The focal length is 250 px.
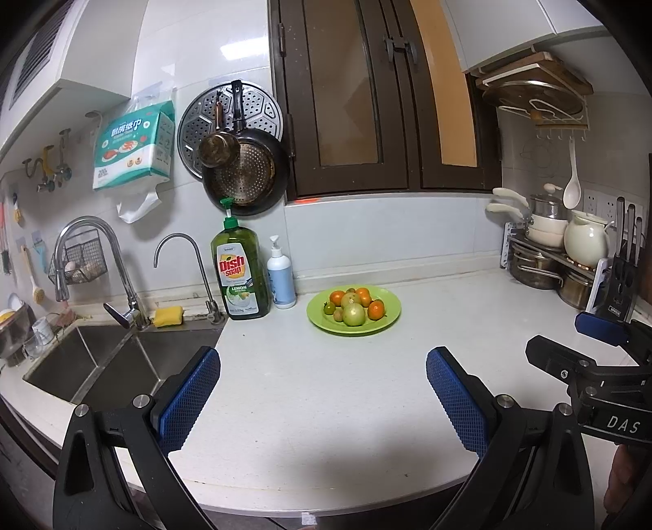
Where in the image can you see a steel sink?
(109,362)

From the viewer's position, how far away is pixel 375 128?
0.64 metres

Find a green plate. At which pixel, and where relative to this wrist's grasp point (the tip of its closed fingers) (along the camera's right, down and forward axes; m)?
(388,316), offset (0.144, 0.051, 0.397)

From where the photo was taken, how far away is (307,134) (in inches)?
24.33

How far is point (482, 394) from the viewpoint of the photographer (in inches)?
2.76

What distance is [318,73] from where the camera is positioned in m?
0.56

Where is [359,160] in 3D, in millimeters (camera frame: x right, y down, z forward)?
(106, -343, 674)

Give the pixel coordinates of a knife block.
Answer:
(623, 281)

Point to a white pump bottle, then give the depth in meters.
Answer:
(281, 279), 0.601 meters

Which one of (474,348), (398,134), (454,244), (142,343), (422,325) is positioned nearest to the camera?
(474,348)

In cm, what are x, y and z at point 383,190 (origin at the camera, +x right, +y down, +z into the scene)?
(17.8, -25.5, 69.3)

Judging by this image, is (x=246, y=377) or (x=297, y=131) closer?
(x=246, y=377)

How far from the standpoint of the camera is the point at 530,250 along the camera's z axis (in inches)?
21.84

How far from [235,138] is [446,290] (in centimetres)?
67.2

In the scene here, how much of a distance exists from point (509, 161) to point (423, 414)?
85.3 cm

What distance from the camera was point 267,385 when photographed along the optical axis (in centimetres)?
38.9

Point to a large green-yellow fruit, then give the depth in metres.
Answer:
(353,315), 0.507 metres

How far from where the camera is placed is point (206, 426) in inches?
11.93

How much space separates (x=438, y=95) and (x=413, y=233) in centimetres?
48.2

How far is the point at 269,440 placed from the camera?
11.27 inches

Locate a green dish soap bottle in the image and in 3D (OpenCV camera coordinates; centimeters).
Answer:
(241, 270), at (-18.6, -1.3, 54.8)

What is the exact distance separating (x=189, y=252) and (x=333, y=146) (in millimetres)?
517

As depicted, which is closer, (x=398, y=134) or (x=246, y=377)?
(x=246, y=377)
